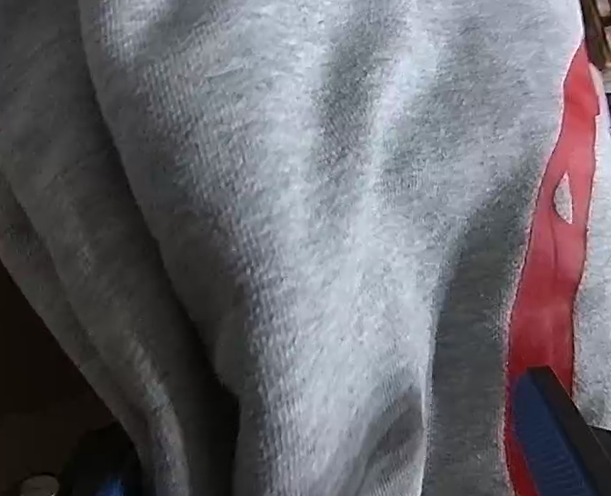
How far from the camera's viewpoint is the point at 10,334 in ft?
0.44

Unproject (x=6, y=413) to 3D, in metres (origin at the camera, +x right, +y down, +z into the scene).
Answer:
(-0.080, 0.044, 0.129)

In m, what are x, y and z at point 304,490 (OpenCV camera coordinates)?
(-0.001, 0.038, 0.082)

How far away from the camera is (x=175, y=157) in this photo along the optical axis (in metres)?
0.08

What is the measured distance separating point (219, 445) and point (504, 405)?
0.182 feet

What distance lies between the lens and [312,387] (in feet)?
0.28

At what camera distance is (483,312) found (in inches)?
4.07

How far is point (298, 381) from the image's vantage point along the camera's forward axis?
8.3 centimetres

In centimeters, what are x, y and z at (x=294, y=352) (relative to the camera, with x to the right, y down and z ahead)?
(-0.2, 1.6, 8.3)

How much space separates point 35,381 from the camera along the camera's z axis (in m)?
0.14

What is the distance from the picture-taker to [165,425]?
3.40 inches

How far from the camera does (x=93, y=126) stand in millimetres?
86

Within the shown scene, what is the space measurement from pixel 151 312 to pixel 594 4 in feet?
4.52

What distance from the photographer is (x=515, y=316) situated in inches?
4.06
